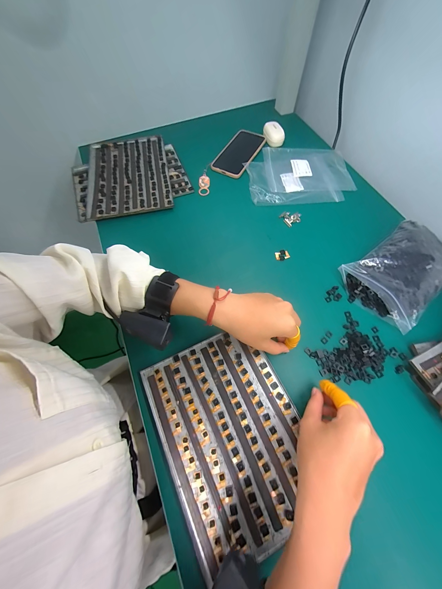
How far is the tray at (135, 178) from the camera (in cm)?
50.0
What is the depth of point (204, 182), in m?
0.494
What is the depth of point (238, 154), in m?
0.521
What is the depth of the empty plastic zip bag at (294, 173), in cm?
50.2
